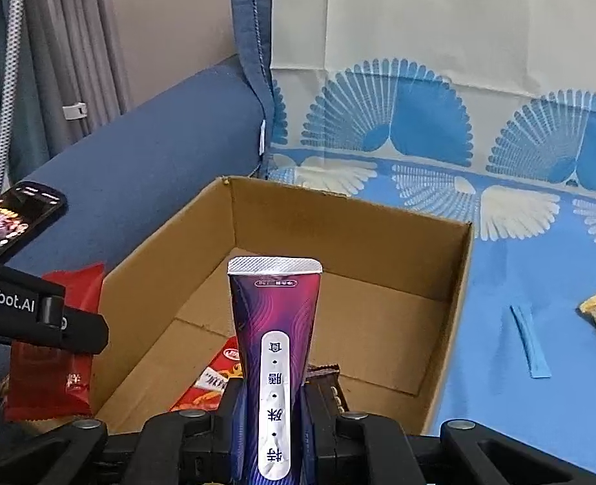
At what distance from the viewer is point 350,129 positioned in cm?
74.5

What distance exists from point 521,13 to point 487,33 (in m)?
0.06

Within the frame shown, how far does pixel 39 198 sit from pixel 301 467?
0.42 m

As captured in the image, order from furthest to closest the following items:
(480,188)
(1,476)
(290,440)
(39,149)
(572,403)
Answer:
(39,149) > (480,188) > (572,403) > (290,440) > (1,476)

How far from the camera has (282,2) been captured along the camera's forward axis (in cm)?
70.3

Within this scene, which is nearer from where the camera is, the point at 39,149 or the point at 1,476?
the point at 1,476

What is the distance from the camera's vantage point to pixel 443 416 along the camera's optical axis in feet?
1.34

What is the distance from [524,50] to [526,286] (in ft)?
1.13

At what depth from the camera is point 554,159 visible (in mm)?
655

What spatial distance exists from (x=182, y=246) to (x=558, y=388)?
41.0 cm

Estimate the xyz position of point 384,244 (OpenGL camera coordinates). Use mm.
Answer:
(88, -1, -490)

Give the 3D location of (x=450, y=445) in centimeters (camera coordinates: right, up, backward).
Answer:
(3.0, -3.8, -8.4)

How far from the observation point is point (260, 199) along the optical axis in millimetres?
530

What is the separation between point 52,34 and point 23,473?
0.93 meters

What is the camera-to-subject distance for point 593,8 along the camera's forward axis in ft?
1.79

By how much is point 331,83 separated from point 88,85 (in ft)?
1.91

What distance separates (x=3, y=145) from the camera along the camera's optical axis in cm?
73.9

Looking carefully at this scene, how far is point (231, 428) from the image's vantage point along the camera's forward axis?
102mm

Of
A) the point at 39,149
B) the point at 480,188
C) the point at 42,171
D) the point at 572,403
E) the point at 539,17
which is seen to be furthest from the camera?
the point at 39,149

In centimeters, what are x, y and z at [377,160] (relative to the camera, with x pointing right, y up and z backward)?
(12.6, 13.0, -75.5)

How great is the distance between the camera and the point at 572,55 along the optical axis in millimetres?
586

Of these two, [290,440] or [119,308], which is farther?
[119,308]
